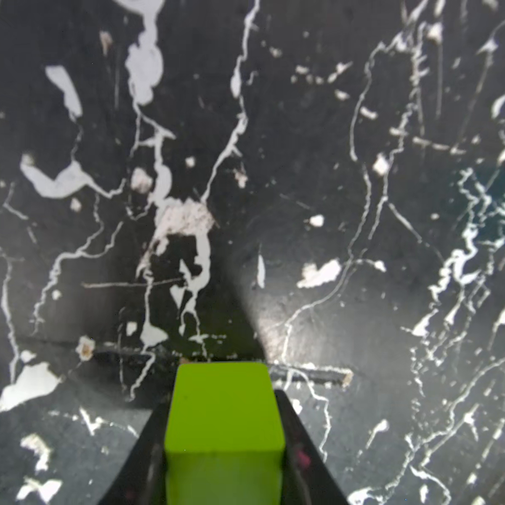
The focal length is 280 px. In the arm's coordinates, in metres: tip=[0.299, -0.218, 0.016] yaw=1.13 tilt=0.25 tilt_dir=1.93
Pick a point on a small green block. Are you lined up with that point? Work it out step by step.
Small green block: pixel (224, 442)
Where the gripper would land: (223, 407)
Error right in the image ≈ -0.003 m
Error up in the image ≈ 0.014 m (measured in the arm's xy plane; from this camera angle, the point appears below the landing spot)
Image right, in the arm's axes = (cos(yaw), sin(yaw)) = (cos(1.13), sin(1.13)) = (0.427, 0.904)
Image up, in the arm's axes = (-sin(yaw), cos(yaw)) = (-0.904, 0.427)
Move = error right × image right + error up × image up = -0.003 × (0.427, 0.904) + 0.014 × (-0.904, 0.427) = (-0.014, 0.003) m
New position = tip + move = (0.299, -0.218) + (-0.014, 0.003) = (0.285, -0.215) m
Length of the move = √((-0.014)² + 0.003²) = 0.014 m
Lined up (within 0.02 m)? 0.014 < 0.02, so yes
